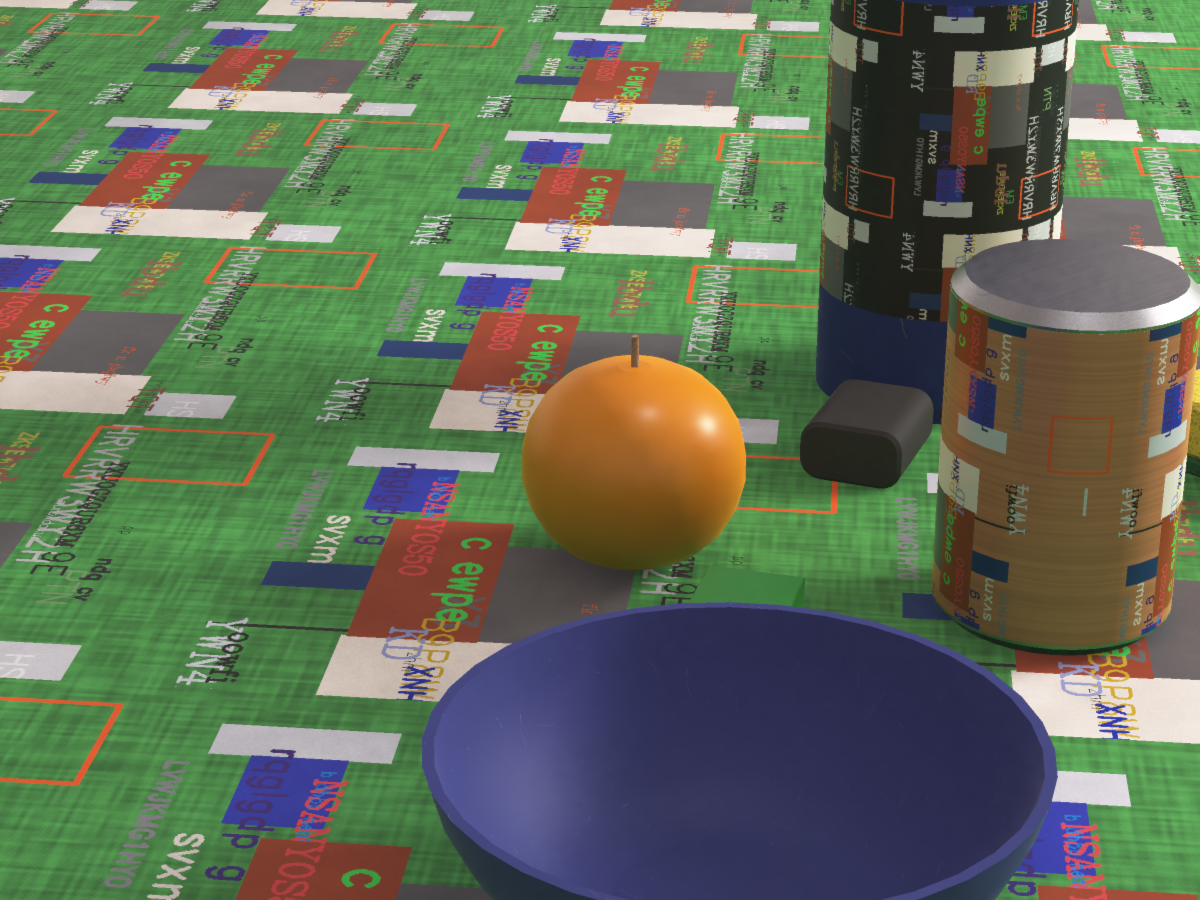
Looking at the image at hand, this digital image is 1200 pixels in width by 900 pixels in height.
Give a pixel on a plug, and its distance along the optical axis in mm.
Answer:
[866, 433], 884 mm

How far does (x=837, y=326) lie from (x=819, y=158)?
1.029ft

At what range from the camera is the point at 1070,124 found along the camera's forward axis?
1310 millimetres

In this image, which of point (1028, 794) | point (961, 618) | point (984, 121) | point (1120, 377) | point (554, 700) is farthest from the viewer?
point (984, 121)

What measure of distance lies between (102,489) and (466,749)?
0.921 ft

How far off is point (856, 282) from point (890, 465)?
0.086 meters

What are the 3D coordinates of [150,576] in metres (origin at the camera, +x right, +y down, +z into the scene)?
(-0.144, 0.040, 0.825)

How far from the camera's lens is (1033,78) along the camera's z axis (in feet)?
2.957

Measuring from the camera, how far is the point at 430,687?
758mm

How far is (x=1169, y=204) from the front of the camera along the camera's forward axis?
1.189 m

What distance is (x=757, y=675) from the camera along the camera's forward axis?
2.284 ft

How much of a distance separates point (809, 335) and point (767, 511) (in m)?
0.171

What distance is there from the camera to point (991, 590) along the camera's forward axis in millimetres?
775

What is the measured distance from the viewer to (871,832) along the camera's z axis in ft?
2.196

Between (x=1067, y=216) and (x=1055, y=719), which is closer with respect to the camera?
(x=1055, y=719)

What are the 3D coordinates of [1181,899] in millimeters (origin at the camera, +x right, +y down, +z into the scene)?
(148, 114, 657)

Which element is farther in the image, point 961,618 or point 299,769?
point 961,618

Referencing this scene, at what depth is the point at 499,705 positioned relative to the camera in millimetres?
667
